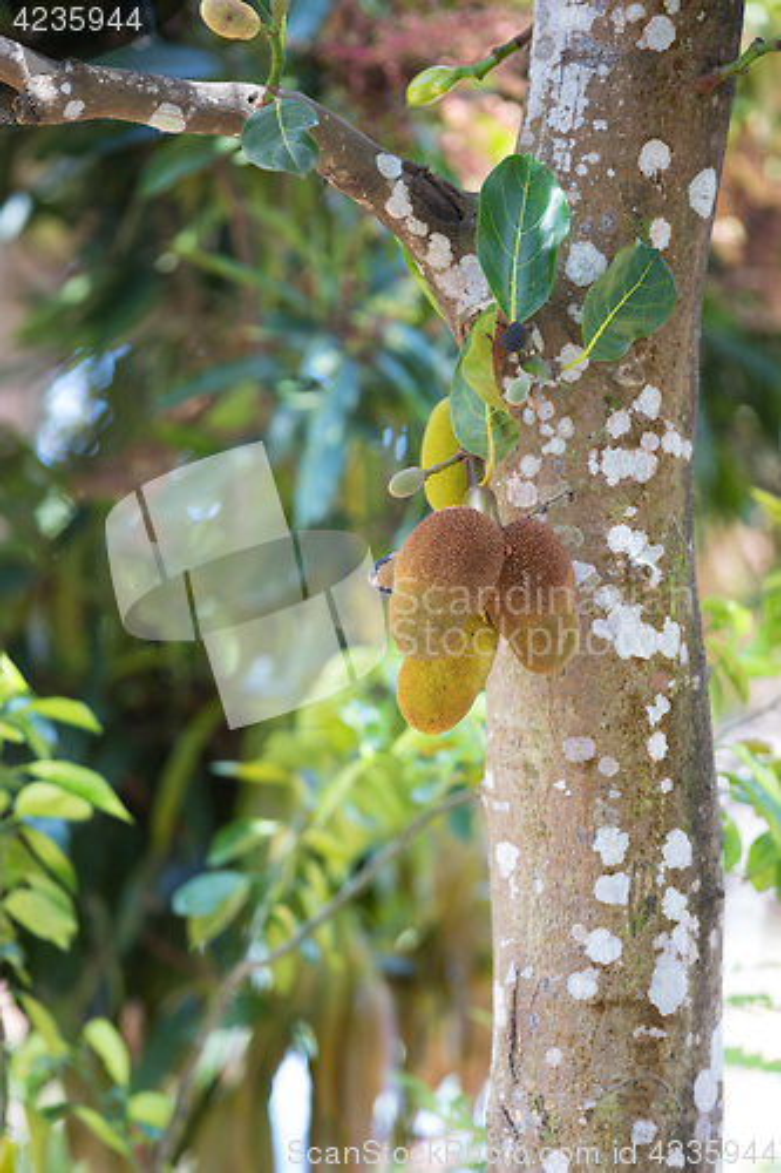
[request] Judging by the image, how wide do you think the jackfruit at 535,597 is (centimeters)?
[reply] 6.7 cm
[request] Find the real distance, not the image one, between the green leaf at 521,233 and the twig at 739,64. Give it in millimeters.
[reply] 236 mm
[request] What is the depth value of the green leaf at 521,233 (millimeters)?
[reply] 1085 mm
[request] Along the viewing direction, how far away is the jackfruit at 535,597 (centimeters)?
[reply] 105.1 cm
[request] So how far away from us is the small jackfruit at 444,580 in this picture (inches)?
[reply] 40.3 in
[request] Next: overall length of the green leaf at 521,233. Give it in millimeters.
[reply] 128 mm
